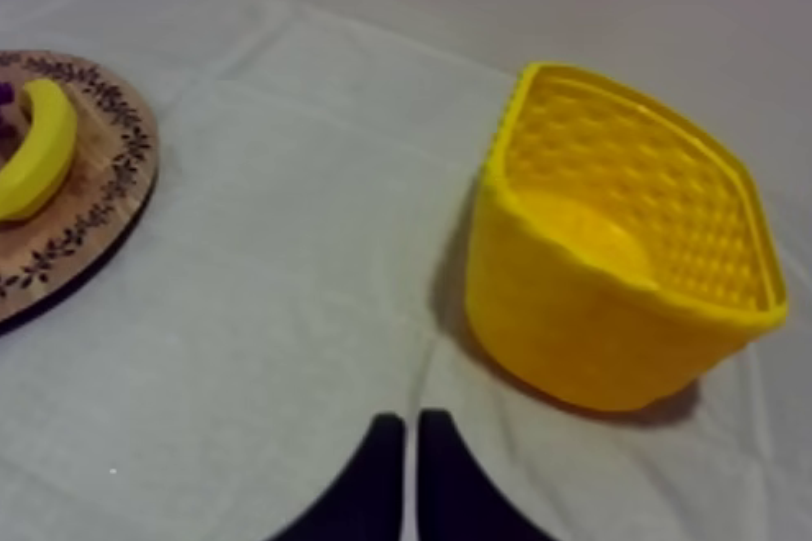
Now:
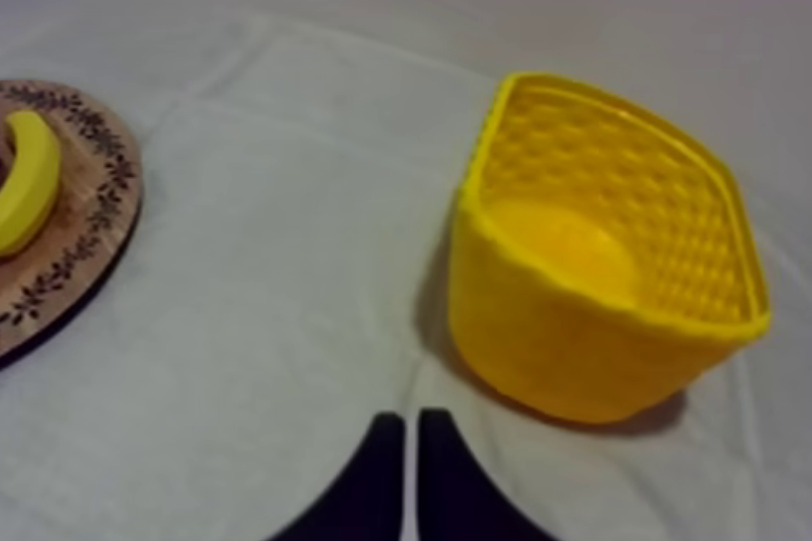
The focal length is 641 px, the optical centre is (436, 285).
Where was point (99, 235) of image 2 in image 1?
[113, 203]
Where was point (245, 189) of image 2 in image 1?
[261, 166]
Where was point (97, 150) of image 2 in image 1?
[114, 121]
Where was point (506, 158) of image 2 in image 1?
[523, 147]
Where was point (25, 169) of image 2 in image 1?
[40, 136]
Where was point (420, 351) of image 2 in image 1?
[435, 333]
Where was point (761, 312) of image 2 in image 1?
[779, 302]
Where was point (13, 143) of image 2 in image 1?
[29, 111]
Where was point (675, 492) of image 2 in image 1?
[687, 484]
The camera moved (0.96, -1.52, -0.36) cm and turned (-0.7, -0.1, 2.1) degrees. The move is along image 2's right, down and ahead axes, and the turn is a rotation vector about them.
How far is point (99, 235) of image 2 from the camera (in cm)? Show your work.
Same point in image 1: (113, 203)
Lens distortion: too large to triangulate
Estimated depth ~ 33.9 cm
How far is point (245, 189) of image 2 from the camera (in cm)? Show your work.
Same point in image 1: (261, 166)
Lens distortion: too large to triangulate
Estimated depth ~ 41.2 cm
